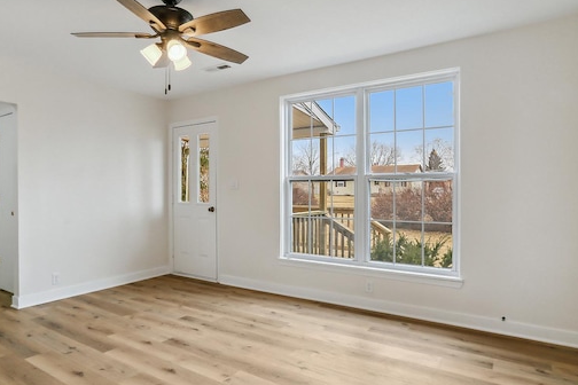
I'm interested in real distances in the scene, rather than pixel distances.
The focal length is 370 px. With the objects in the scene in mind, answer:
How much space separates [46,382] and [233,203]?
2783 millimetres

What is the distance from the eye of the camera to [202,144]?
4.98 m

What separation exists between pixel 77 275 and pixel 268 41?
11.1 ft

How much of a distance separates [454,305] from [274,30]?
2.84 metres

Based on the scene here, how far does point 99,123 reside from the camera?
4425 millimetres

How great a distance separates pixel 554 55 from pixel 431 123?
3.27 ft

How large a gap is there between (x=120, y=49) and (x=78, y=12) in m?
0.72

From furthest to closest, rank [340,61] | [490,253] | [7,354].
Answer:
[340,61] > [490,253] > [7,354]

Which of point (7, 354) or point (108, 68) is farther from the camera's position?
point (108, 68)

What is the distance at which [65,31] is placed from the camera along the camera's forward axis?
2.97m

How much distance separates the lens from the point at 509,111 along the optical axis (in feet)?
10.1

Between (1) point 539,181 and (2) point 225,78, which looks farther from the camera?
(2) point 225,78

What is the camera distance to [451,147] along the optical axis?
11.3 feet

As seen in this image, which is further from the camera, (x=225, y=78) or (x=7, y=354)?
(x=225, y=78)

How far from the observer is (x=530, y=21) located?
2.95 m

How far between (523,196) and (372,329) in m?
1.65

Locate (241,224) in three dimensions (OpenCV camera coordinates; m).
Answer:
(-0.61, 0.40, 4.57)

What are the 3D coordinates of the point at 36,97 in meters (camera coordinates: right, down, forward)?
(-2.72, -1.01, 3.81)

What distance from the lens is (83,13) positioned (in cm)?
267

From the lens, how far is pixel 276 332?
3.09 metres

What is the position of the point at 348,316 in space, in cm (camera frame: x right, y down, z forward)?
(56, 119, 349)

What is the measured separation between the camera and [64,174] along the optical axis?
408 cm

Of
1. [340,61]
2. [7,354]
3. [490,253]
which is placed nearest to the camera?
[7,354]
